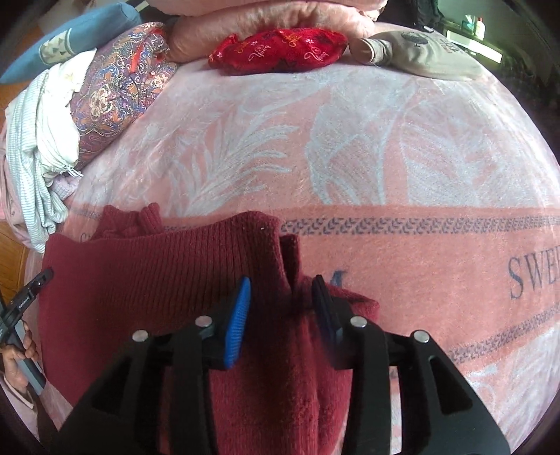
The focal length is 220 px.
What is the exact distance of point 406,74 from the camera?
23.9cm

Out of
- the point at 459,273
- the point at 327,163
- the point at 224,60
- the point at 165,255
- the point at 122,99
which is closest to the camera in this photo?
the point at 459,273

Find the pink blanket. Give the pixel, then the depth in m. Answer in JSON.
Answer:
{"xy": [385, 146], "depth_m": 0.191}

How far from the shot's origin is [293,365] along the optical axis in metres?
0.103

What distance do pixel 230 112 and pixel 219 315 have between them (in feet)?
0.933

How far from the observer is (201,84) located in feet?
1.138

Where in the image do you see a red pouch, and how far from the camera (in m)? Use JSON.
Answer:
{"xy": [280, 48], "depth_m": 0.277}

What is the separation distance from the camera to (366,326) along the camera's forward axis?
0.072 metres

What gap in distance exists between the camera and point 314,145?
210 mm

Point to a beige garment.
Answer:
(427,53)

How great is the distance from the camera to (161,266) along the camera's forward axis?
0.164 m

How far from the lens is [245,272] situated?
0.147 m

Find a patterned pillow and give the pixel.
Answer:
(119, 91)

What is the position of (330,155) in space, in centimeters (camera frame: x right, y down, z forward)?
(4.8, -7.3, 20.0)

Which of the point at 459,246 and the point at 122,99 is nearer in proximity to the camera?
the point at 459,246

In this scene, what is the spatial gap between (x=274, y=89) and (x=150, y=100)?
34.4 cm

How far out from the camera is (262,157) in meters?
0.219

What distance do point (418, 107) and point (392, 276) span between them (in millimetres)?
229

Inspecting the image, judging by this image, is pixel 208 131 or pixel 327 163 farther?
pixel 208 131

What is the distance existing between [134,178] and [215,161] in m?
0.154

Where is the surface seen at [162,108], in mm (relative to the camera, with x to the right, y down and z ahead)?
(-249, -253, 346)
